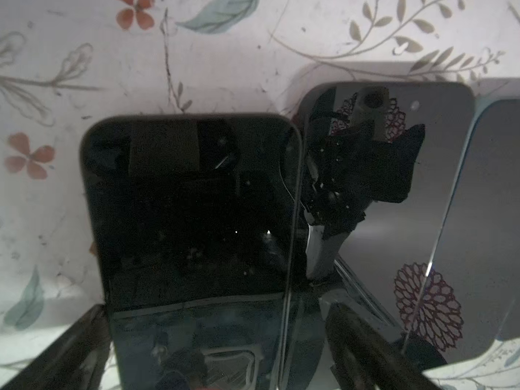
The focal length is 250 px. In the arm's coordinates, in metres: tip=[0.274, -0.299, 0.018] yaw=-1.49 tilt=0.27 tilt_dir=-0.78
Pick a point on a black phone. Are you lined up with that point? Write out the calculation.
Black phone: pixel (192, 226)
Spot straight below the gripper: (224, 311)
Error right in the image: about -0.011 m
Error up in the image: about 0.035 m
Image right, in the arm's axes = (cos(yaw), sin(yaw)) = (cos(-1.49), sin(-1.49)) = (0.081, -0.997)
Image up, in the arm's axes = (-sin(yaw), cos(yaw)) = (0.997, 0.081)
Move = error right * image right + error up * image up = -0.011 * (0.081, -0.997) + 0.035 * (0.997, 0.081) = (0.034, 0.014) m
New position = tip + move = (0.274, -0.299) + (0.034, 0.014) = (0.308, -0.285) m
Length of the move = sqrt(0.034^2 + 0.014^2) = 0.037 m
Lined up (within 0.02 m)? 0.037 >= 0.02, so no
